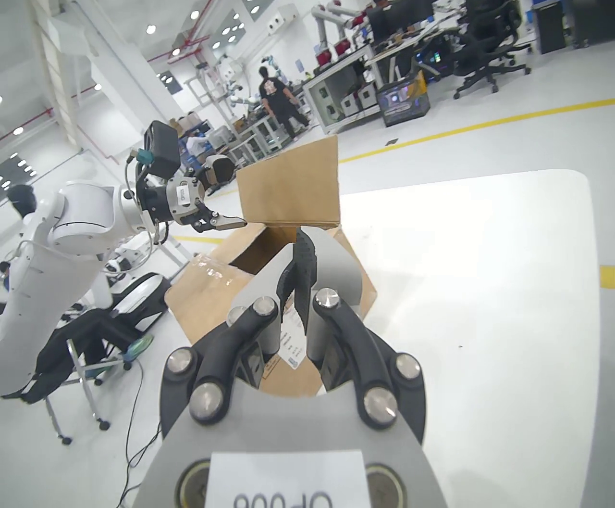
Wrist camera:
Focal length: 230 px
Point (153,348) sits 1.88 m from the camera.
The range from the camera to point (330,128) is 3.66 m.
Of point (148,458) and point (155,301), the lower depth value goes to point (148,458).
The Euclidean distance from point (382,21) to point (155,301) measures 4.09 m.
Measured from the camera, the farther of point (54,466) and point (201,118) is point (201,118).
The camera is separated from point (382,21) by 2.60 m.
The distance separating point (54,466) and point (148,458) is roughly 1.03 m.
